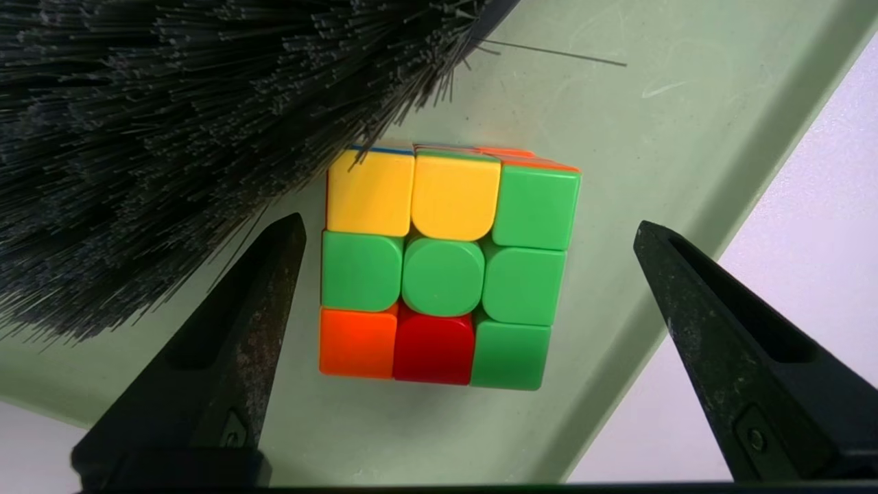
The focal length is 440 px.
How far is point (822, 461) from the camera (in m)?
0.064
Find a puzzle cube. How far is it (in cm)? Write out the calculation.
Position in the image: (434, 338)
Edges: (396, 341), (473, 351)
Span in pixels = √((473 - 396)² + (351 - 341)²) = 78 px
Physical span ≈ 1.9 cm
Depth = focal length · physical span / span in pixels = 440 · 1.9 / 78 = 10.7 cm
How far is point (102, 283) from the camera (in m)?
0.090
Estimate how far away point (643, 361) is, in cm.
16.2
